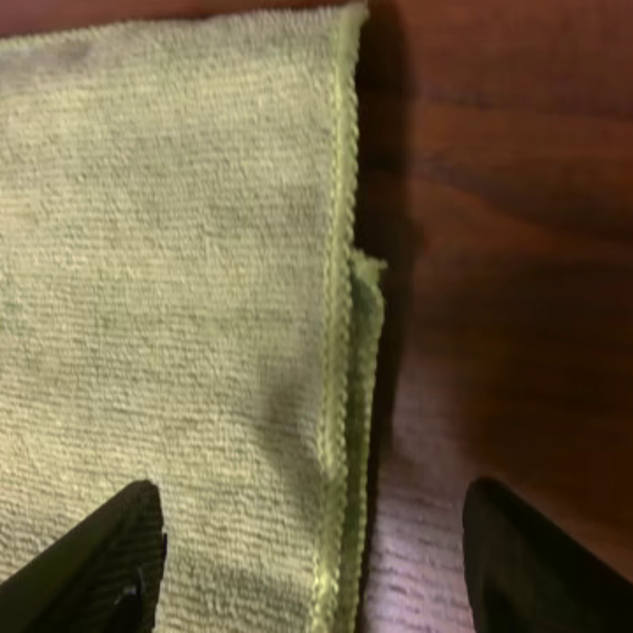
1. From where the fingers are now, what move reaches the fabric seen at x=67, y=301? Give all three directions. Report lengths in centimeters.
5.6 centimetres left, then 1.8 centimetres up, then 5.1 centimetres forward
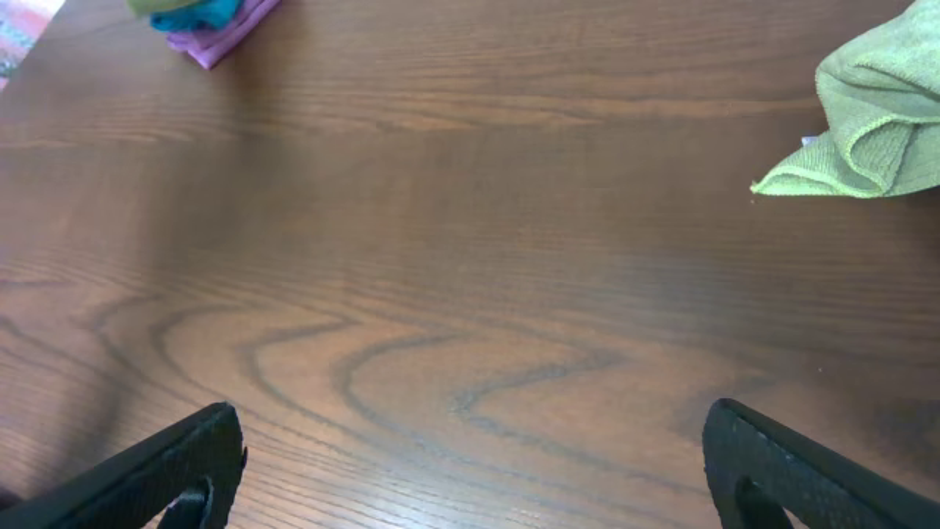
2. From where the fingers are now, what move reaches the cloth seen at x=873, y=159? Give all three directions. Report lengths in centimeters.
23.2 centimetres right, then 1.3 centimetres up, then 20.1 centimetres forward
